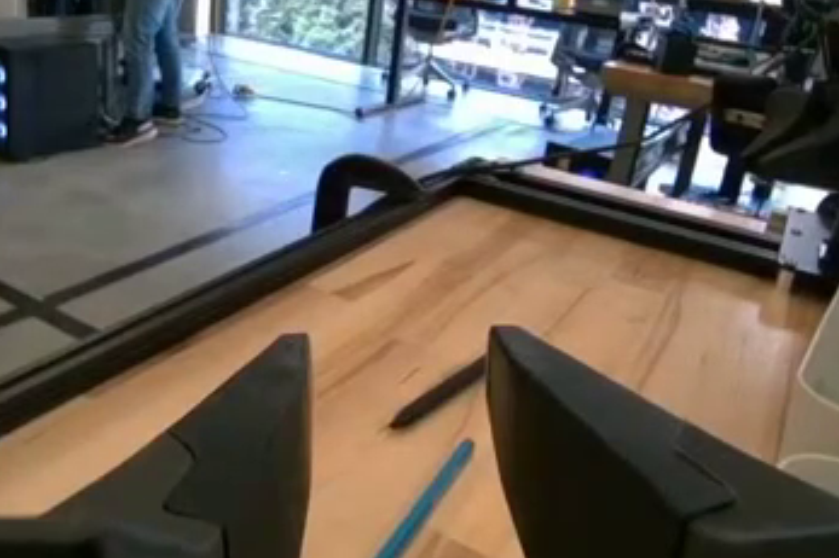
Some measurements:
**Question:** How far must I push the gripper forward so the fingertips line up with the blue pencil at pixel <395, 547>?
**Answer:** Roughly 17.2 cm ahead of the tips.

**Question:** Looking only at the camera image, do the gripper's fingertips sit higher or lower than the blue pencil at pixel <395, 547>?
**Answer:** In the camera image, the gripper's fingertips appear higher than the blue pencil at pixel <395, 547>.

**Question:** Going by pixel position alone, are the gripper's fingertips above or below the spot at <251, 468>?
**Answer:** In the image, the gripper's fingertips are above the spot at <251, 468>.

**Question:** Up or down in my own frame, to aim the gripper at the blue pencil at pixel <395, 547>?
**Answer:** Shift down.

